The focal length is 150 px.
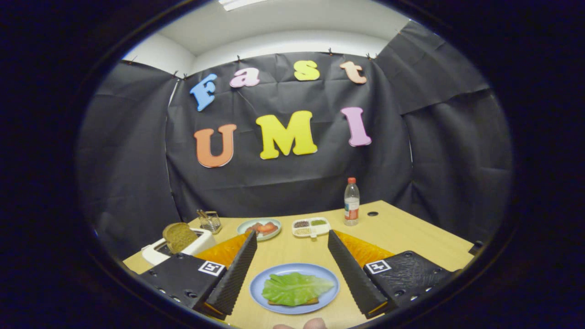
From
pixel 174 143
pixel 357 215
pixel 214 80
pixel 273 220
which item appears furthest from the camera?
pixel 214 80

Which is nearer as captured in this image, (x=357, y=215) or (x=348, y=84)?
(x=357, y=215)

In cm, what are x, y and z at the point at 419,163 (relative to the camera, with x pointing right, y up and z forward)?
(85.5, 2.5, 75.9)

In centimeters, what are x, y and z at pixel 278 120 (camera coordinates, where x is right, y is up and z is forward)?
(-11.7, 33.5, 89.0)

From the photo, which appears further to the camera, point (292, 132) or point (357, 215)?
point (292, 132)

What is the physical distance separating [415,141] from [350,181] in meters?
0.706

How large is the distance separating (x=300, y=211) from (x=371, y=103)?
3.227ft

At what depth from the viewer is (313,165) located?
897mm

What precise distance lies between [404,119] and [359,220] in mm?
898

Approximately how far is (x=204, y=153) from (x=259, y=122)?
1.435 feet

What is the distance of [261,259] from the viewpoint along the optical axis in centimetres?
37.4

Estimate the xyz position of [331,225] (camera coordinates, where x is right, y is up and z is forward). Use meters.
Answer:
(0.149, -0.294, 0.581)

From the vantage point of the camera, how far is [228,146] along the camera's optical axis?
86.9 centimetres

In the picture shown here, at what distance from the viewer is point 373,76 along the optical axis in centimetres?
83.6

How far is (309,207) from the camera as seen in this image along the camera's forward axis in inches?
34.95

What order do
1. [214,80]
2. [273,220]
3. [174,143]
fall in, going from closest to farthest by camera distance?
[273,220] < [174,143] < [214,80]

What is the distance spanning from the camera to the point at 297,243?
1.559 ft

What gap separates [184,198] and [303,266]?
3.115 feet

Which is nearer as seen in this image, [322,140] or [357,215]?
[357,215]

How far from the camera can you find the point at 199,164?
83.0cm

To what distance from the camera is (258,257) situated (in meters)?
0.386

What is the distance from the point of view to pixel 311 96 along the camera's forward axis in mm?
889

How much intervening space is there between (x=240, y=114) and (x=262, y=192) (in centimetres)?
60.2
